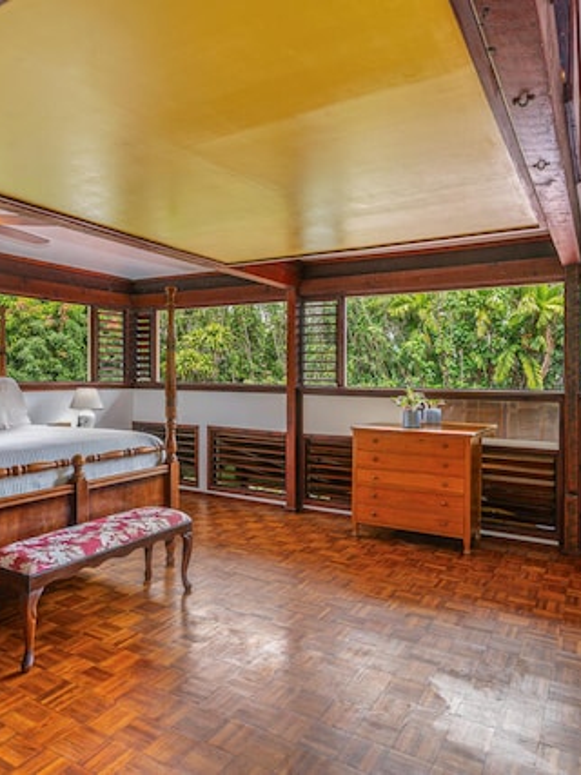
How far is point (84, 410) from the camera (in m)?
5.168
